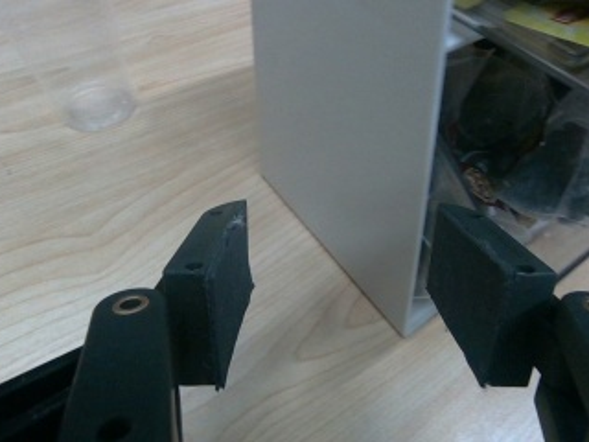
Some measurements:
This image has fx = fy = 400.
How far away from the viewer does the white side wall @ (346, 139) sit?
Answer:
Around 0.151 meters
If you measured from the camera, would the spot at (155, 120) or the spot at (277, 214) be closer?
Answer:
The spot at (277, 214)
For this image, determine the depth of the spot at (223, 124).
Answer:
Around 0.270 meters
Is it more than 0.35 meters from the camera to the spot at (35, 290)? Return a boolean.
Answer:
False
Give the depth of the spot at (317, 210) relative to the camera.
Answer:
Around 0.199 meters
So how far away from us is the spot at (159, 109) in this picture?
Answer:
Around 0.277 meters
